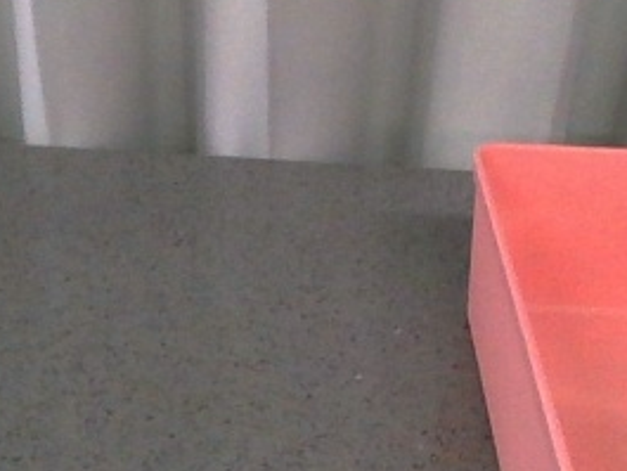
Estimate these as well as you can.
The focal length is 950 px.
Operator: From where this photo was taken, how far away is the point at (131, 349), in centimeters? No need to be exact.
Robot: around 52 centimeters
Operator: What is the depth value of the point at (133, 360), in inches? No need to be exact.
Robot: around 20 inches
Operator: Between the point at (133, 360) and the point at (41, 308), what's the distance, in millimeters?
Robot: around 73 millimeters
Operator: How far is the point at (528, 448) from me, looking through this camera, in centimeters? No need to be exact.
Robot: around 39 centimeters
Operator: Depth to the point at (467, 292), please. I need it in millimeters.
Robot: around 579 millimeters
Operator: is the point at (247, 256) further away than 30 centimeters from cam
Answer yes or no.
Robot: yes
